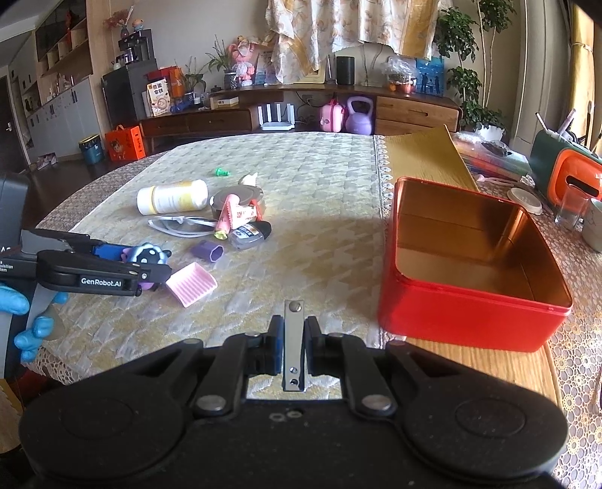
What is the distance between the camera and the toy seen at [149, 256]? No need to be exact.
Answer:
About 0.26 metres from the camera.
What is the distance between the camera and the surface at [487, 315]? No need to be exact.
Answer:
About 0.18 metres from the camera.
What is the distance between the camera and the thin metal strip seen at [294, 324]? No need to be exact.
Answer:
About 0.11 metres from the camera.
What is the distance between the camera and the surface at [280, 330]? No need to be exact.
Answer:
About 0.11 metres from the camera.
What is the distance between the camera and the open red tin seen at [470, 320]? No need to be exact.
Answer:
About 0.19 metres from the camera.
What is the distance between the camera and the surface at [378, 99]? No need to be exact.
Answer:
About 1.41 metres from the camera.
